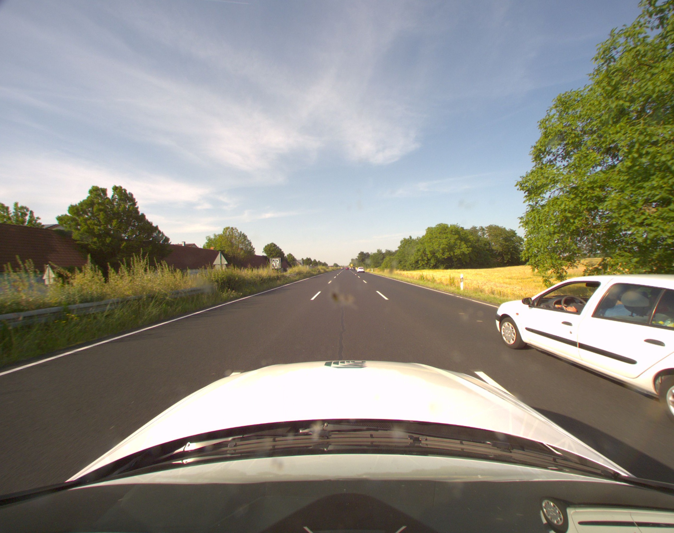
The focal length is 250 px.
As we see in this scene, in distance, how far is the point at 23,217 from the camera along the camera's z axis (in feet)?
95.4

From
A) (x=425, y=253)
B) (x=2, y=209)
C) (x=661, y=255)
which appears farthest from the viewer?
(x=425, y=253)

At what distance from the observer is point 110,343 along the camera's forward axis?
5.15 meters

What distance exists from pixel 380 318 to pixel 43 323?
784 centimetres

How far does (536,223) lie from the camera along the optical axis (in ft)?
27.2

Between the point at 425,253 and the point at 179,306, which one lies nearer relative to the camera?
the point at 179,306

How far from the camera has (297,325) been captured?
6.47m

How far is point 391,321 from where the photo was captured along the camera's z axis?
6.97 meters

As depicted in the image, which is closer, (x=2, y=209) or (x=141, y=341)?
(x=141, y=341)

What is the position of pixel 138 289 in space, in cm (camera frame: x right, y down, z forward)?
(-677, 78, 839)

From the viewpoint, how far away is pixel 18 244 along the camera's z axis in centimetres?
2117

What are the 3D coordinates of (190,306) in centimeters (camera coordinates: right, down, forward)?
(-570, 156, 950)

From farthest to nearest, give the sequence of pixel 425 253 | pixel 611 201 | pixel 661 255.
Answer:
pixel 425 253 > pixel 661 255 > pixel 611 201

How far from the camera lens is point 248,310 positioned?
9.01 meters

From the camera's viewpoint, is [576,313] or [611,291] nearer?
[576,313]

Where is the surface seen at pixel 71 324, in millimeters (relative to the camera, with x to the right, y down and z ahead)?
(-6384, 1387, 5949)

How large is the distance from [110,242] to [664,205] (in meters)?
36.7

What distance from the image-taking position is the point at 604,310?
11.2 ft

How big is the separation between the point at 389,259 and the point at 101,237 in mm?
64024

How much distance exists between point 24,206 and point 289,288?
3613cm

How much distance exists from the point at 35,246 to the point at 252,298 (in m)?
24.8

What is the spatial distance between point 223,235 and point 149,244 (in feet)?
98.2

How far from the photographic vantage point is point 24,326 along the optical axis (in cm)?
522
